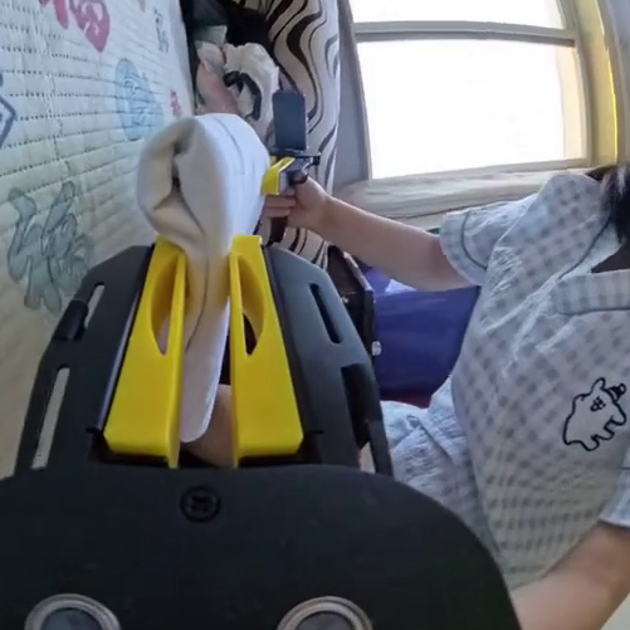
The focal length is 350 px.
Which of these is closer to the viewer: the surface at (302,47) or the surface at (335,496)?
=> the surface at (335,496)
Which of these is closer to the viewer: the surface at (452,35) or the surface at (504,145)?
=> the surface at (452,35)
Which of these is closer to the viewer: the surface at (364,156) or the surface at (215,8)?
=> the surface at (215,8)
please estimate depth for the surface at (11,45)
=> 10.0 cm
